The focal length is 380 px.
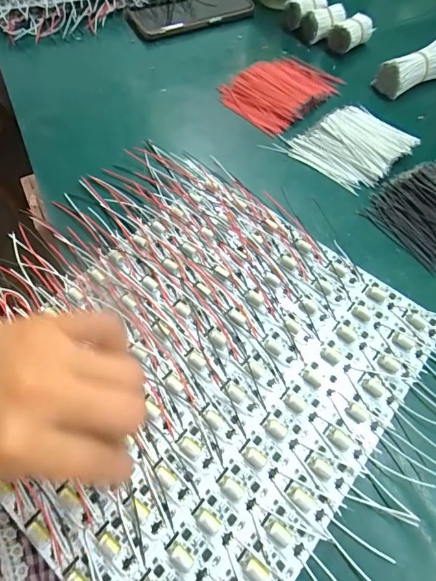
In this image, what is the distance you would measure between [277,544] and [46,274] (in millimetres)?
250

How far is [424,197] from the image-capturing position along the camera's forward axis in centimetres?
33.8

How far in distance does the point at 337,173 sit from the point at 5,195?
129.2 cm

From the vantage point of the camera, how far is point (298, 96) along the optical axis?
1.325 ft

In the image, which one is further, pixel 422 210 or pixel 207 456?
pixel 422 210

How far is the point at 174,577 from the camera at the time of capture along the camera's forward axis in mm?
210

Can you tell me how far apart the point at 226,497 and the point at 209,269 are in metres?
0.163

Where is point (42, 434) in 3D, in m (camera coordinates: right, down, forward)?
(-0.072, 0.059, 0.155)

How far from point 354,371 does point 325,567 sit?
0.120m

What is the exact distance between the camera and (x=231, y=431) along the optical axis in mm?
248

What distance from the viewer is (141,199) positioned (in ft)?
1.114

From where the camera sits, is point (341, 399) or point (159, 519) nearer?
point (159, 519)

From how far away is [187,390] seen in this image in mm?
259

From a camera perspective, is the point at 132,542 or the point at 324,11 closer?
the point at 132,542

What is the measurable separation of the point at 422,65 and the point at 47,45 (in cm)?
46.3

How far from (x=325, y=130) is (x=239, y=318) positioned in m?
0.225

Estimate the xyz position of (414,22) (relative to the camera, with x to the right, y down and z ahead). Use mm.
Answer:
(254, -347, 486)

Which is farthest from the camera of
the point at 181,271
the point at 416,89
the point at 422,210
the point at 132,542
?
the point at 416,89

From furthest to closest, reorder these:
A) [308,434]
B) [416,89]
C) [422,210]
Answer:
[416,89], [422,210], [308,434]

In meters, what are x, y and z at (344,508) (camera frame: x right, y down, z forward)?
(0.077, 0.132, 0.228)

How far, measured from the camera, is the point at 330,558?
0.216 metres

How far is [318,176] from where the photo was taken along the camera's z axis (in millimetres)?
370

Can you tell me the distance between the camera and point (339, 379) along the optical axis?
26.8 cm
